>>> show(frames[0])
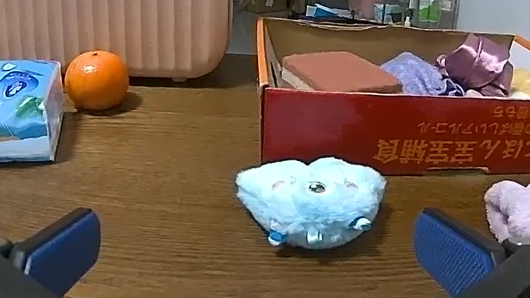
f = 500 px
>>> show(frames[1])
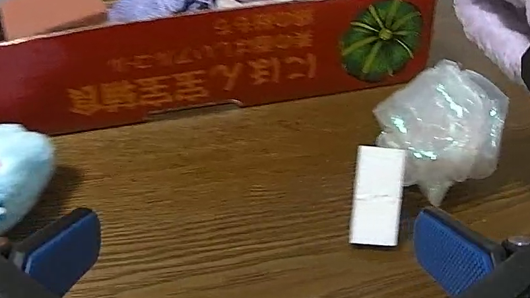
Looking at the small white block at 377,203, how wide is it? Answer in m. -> approximately 0.021 metres
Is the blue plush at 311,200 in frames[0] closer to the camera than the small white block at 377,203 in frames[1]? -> no
